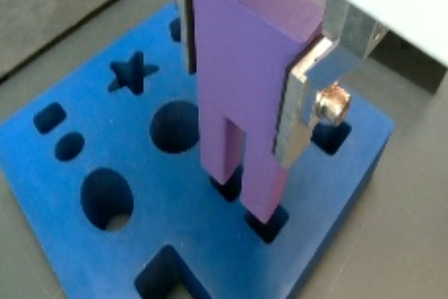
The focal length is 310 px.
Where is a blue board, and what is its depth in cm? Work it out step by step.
Pixel: (83, 156)
Endpoints: (20, 112), (297, 285)
Apparent span = √((297 − 20)² + (285 − 112)²) = 327 px
True span ≈ 23.5 cm
Depth = focal length × true span ÷ apparent span = 310 × 23.5 ÷ 327 = 22.3 cm
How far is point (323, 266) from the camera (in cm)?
23.6
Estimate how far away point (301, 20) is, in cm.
12.7
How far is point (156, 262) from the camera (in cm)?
19.6
